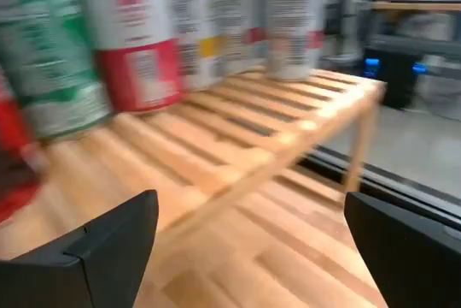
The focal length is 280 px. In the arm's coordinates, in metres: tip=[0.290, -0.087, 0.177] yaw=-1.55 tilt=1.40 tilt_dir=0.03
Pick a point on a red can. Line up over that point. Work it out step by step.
Red can: pixel (129, 22)
Going straight down, the gripper lands at: (260, 241)
Offset right in the picture ≈ -0.078 m
Offset up in the picture ≈ 0.127 m
Picture right, in the arm's axes = (cos(yaw), sin(yaw)) = (cos(-1.55), sin(-1.55)) = (0.021, -1.000)
Picture up, in the arm's axes = (-sin(yaw), cos(yaw)) = (1.000, 0.021)
Move = offset right × picture right + offset up × picture up = -0.078 × (0.021, -1.000) + 0.127 × (1.000, 0.021) = (0.125, 0.081) m
Target = tip + move = (0.290, -0.087) + (0.125, 0.081) = (0.415, -0.006) m
Distance to move = √(0.125² + 0.081²) = 0.149 m
Lined up before moving (within 0.02 m)? 0.149 ≥ 0.02, so no
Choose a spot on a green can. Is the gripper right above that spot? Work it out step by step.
Green can: pixel (34, 28)
Going straight down, the gripper lands at: (260, 241)
Offset right in the picture ≈ -0.124 m
Offset up in the picture ≈ 0.093 m
Picture right, in the arm's axes = (cos(yaw), sin(yaw)) = (cos(-1.55), sin(-1.55)) = (0.021, -1.000)
Picture up, in the arm's axes = (-sin(yaw), cos(yaw)) = (1.000, 0.021)
Move = offset right × picture right + offset up × picture up = -0.124 × (0.021, -1.000) + 0.093 × (1.000, 0.021) = (0.090, 0.126) m
Target = tip + move = (0.290, -0.087) + (0.090, 0.126) = (0.380, 0.039) m
Distance to move = √(0.090² + 0.126²) = 0.155 m
Lined up (within 0.02 m)? 0.155 ≥ 0.02, so no
